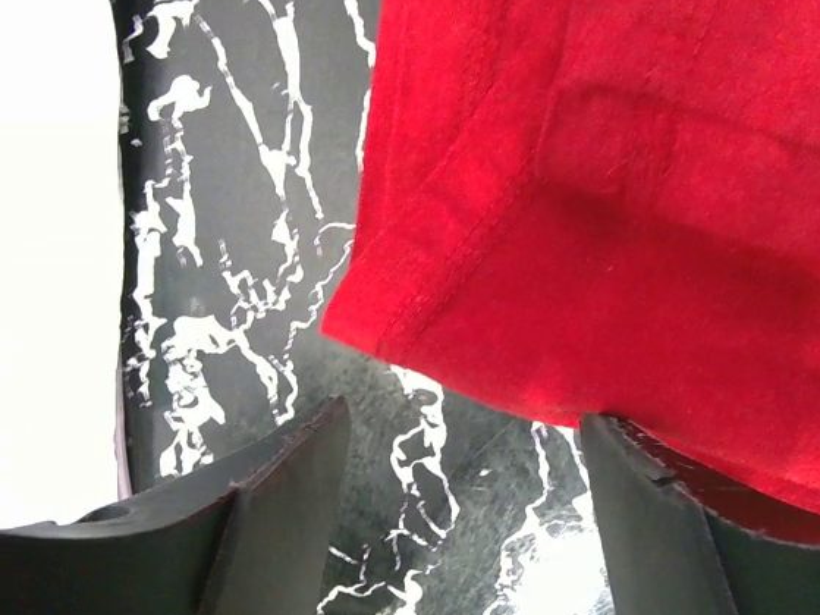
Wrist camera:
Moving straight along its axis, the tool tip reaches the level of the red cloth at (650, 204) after 2 centimeters.
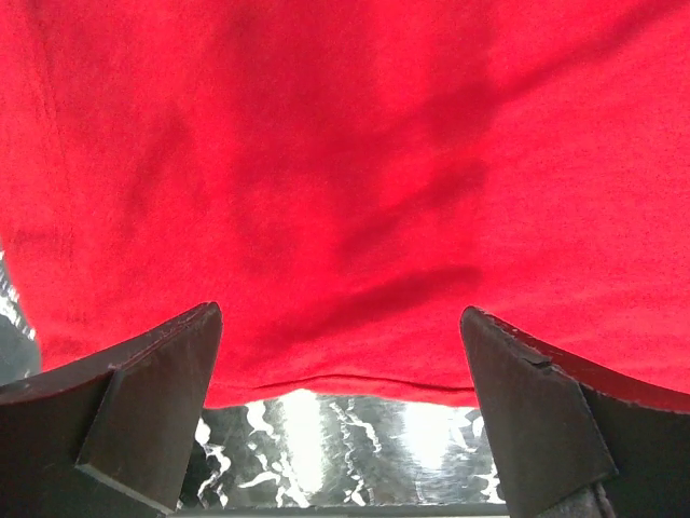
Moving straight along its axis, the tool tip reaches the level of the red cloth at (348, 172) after 4 centimeters.
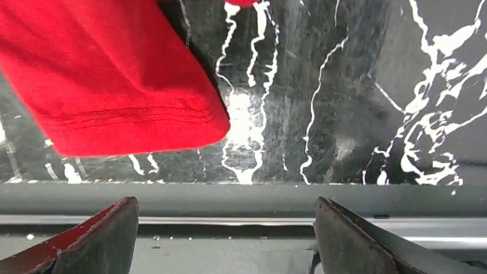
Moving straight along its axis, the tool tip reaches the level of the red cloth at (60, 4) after 8 centimeters.
